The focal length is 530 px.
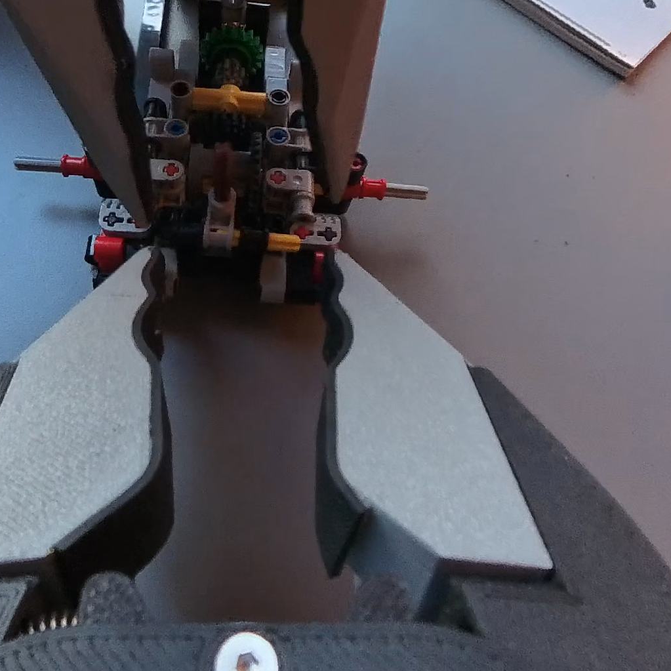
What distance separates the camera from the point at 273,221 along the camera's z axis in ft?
0.516

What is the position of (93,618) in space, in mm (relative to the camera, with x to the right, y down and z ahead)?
(-27, 30, 54)

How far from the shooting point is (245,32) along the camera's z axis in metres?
0.166

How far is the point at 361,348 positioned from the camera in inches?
3.94

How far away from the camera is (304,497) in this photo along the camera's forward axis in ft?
0.516

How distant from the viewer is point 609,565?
72 millimetres

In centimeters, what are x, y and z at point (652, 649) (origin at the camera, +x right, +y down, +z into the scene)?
(3.1, 3.2, 6.4)

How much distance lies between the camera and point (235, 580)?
0.146m

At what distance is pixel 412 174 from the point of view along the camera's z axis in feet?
0.667

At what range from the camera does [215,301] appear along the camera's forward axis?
6.66 inches

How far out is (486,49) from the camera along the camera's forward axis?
23.4cm
